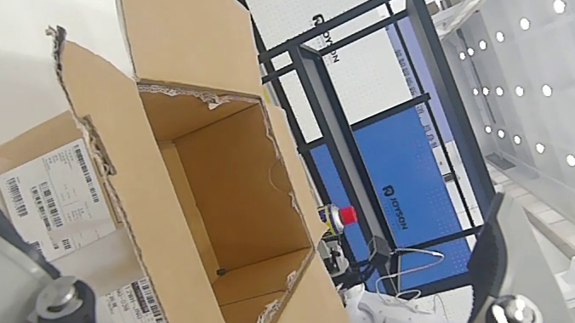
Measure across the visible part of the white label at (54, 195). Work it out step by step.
Physical span ≈ 7.7 cm
Endpoints: (37, 159), (78, 247)
Span in pixels = √((78 − 37)² + (247 − 159)²) = 97 px
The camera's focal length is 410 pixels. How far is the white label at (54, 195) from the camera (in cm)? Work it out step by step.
Distance from the camera = focal length × physical span ÷ span in pixels = 410 × 7.7 ÷ 97 = 32.5 cm
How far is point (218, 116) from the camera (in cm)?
58.1
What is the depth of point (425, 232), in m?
3.324
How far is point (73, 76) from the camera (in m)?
0.180
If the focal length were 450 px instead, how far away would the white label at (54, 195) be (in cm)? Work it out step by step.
Distance from the camera = focal length × physical span ÷ span in pixels = 450 × 7.7 ÷ 97 = 35.7 cm
